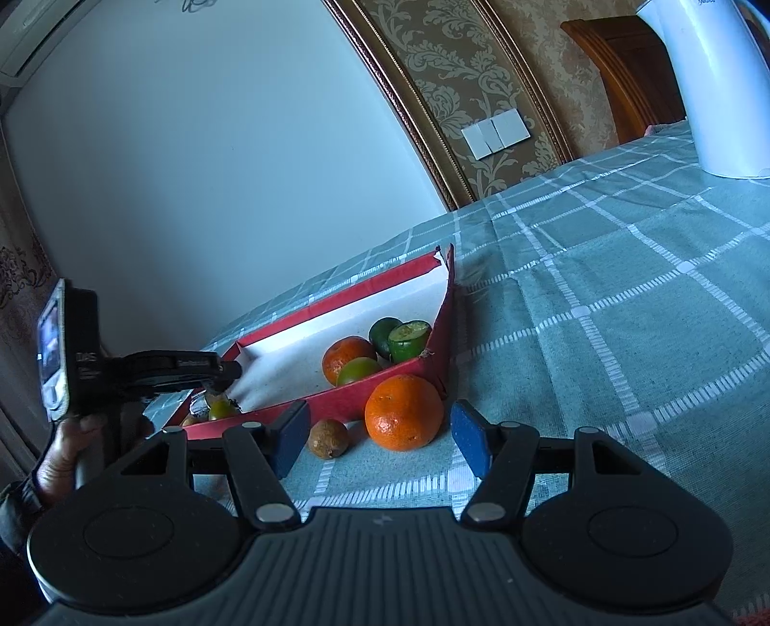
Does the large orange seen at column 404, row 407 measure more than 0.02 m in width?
yes
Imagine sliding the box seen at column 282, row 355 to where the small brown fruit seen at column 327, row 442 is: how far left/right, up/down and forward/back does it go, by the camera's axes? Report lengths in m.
0.09 m to the right, 0.03 m down, 0.22 m back
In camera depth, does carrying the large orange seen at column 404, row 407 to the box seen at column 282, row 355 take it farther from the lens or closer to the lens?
farther
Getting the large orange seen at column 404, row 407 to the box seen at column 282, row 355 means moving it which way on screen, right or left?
left
